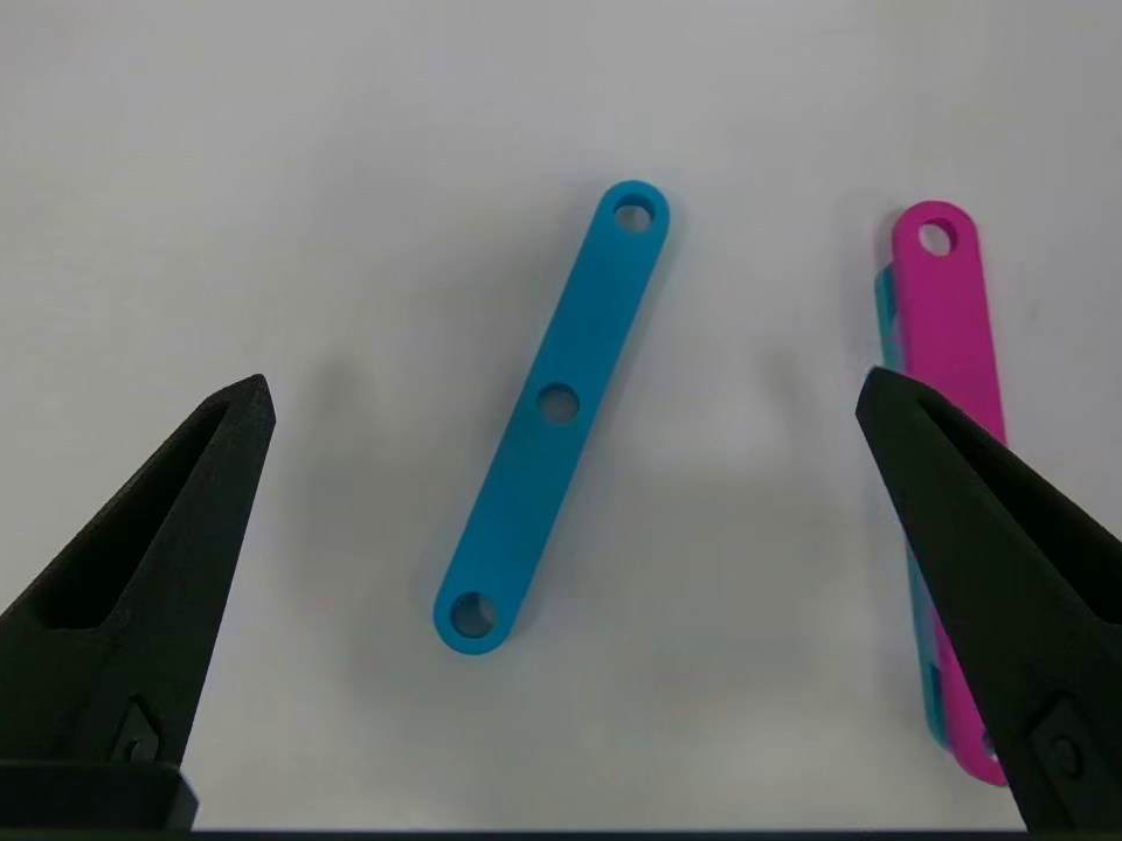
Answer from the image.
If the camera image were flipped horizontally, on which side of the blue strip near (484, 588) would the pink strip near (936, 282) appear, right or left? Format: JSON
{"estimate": "left"}
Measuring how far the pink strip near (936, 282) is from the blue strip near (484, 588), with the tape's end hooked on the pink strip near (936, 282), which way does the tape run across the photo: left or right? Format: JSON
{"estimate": "left"}
